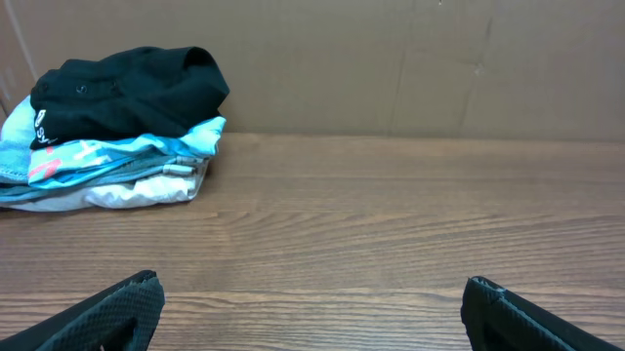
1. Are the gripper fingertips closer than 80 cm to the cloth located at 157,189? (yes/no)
Yes
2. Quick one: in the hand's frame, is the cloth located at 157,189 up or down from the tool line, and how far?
11.3 cm down
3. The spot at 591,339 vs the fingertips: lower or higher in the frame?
Lower
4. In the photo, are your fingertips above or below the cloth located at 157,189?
Below
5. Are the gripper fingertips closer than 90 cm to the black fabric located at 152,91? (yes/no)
Yes
